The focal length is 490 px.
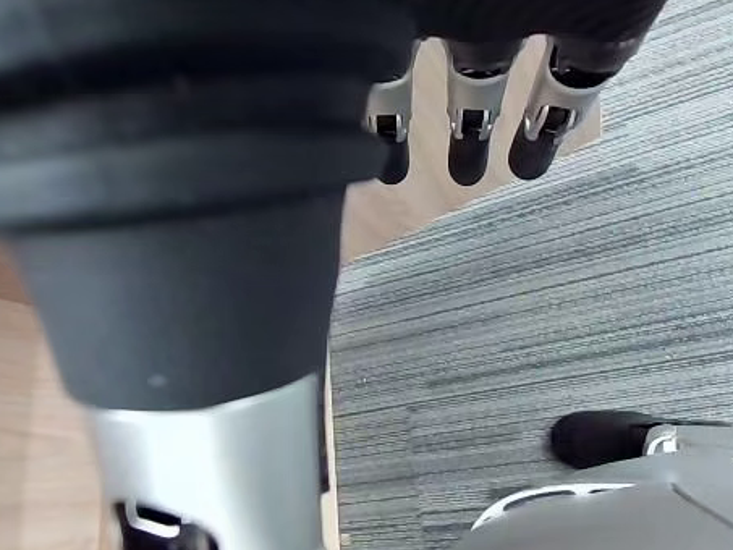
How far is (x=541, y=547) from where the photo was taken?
8.7cm

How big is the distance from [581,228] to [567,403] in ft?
0.740

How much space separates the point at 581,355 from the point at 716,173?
0.891 ft

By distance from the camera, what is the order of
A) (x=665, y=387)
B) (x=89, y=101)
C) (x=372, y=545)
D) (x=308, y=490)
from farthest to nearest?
(x=372, y=545) > (x=665, y=387) > (x=308, y=490) > (x=89, y=101)

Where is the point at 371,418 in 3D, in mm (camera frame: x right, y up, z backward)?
(7, -201, -679)

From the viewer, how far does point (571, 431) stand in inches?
21.44

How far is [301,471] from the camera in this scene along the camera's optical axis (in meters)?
0.069

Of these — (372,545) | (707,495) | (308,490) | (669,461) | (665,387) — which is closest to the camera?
(308,490)

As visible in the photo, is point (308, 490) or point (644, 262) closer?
point (308, 490)

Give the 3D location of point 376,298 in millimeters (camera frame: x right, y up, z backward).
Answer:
(14, -35, -735)

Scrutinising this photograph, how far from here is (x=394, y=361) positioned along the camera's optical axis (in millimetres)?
689

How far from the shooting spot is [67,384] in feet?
0.223

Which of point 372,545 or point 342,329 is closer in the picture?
point 372,545

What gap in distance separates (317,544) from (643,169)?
2.206 ft

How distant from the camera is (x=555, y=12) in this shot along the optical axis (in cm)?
8.0

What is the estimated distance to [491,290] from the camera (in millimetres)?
655

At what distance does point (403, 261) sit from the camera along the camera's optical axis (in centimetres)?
73.2

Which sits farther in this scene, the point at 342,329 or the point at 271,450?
the point at 342,329

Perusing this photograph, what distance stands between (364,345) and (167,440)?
26.07 inches

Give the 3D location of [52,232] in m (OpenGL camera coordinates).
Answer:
(-0.033, 0.005, -0.054)

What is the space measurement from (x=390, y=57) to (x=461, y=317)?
2.034ft

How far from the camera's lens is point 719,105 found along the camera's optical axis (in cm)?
59.3

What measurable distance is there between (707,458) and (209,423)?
30.8 cm
